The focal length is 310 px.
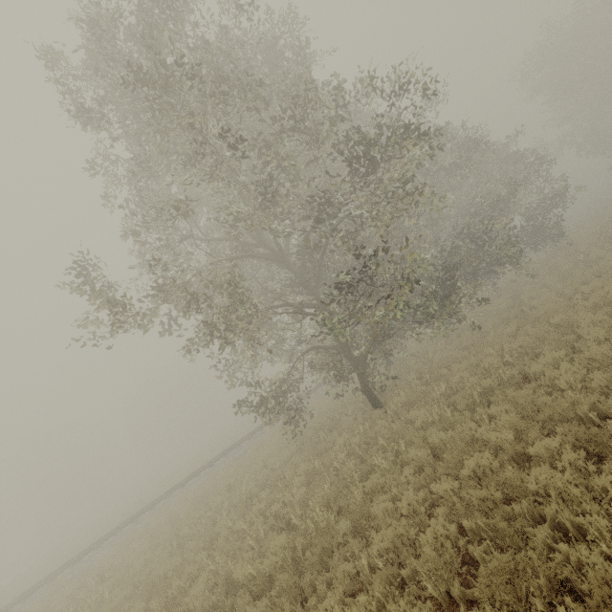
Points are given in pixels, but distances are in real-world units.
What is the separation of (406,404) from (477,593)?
8106mm

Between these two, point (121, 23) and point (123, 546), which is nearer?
point (121, 23)

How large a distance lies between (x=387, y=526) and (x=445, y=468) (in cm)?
211

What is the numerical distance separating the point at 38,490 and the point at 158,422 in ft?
64.5

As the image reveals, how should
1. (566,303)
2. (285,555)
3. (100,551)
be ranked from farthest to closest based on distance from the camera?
(100,551)
(566,303)
(285,555)

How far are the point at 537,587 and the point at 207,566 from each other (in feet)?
27.9

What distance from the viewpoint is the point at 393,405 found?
37.3 feet

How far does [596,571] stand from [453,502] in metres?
2.65

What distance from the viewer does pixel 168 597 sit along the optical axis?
816 centimetres

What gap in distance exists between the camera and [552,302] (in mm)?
13000

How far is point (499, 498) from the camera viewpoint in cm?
513

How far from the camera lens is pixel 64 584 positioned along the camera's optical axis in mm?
15898

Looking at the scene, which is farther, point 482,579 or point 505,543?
point 505,543

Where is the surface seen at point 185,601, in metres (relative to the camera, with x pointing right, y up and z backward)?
(-3.00, -7.37, -7.64)

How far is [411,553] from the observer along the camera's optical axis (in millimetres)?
5203

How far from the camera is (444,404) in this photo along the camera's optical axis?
943 cm

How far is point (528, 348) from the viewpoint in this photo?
9.61 metres

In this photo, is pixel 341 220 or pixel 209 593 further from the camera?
pixel 341 220

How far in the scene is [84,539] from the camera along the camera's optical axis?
87.4 ft

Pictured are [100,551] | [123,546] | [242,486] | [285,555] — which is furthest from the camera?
[100,551]

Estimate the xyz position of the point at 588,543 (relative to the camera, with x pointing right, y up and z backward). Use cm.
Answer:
(370, -312, -401)
